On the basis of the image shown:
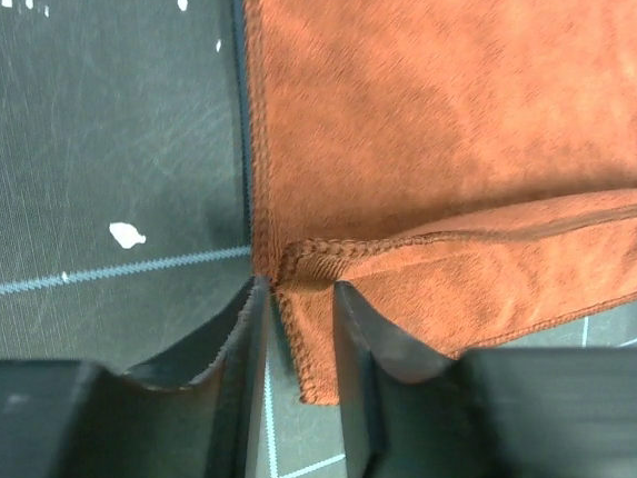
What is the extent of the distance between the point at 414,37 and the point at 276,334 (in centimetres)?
13.7

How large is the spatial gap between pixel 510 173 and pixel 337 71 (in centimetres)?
10.7

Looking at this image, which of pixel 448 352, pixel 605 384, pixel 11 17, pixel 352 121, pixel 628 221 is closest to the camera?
pixel 605 384

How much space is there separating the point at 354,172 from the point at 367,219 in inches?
0.82

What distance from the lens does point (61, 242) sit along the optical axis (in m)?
0.141

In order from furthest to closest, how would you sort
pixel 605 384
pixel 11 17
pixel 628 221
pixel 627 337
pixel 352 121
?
pixel 627 337 → pixel 628 221 → pixel 352 121 → pixel 11 17 → pixel 605 384

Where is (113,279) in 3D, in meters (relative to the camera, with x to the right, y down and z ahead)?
(-0.071, 0.014, 0.150)

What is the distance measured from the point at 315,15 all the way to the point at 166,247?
103 millimetres

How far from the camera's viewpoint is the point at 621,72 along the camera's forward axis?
0.245 meters

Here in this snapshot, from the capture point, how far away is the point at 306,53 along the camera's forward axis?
163 mm

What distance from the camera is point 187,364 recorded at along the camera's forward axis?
0.255 ft

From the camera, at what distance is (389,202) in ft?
0.621

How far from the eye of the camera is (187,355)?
0.273ft

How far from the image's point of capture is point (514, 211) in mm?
213

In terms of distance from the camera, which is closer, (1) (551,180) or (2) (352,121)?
(2) (352,121)

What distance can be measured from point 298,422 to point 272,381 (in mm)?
26

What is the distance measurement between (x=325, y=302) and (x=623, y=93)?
0.694 feet

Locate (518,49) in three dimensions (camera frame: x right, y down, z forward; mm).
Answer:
(96, -91, 208)

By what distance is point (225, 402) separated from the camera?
0.069m

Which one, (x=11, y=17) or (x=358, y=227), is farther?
(x=358, y=227)

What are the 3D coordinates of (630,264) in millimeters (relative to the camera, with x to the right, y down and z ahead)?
(198, 16, 277)

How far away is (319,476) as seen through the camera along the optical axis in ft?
0.674

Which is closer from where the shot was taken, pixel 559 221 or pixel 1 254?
pixel 1 254
